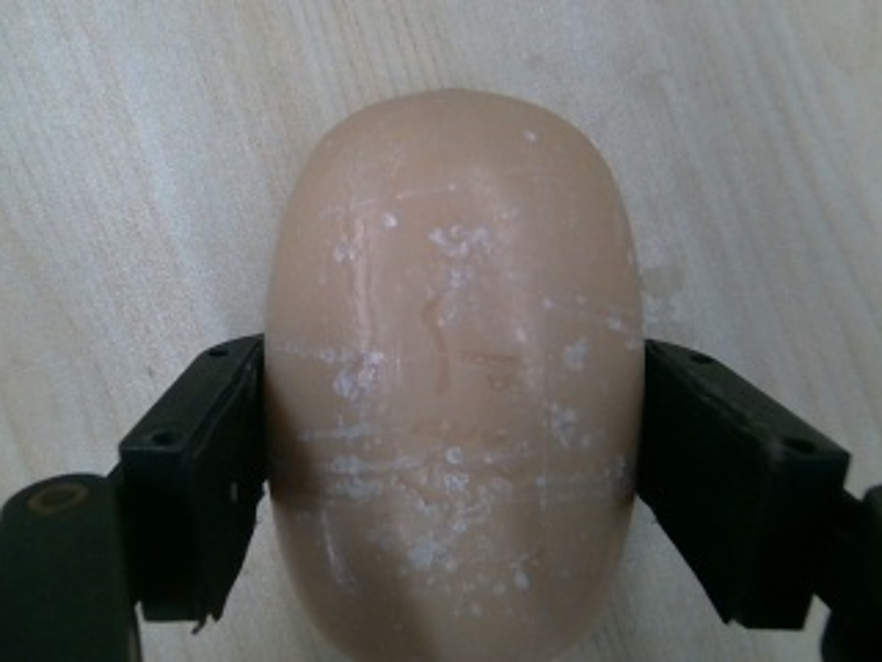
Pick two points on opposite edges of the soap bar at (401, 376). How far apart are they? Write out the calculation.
Actual size ≈ 4.9 cm
Edges: (265, 376), (640, 376)
Size in pixels = 640 - 265 = 375 px
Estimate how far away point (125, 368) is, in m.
0.110
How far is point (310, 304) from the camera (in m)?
0.075
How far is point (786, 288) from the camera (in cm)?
10.8
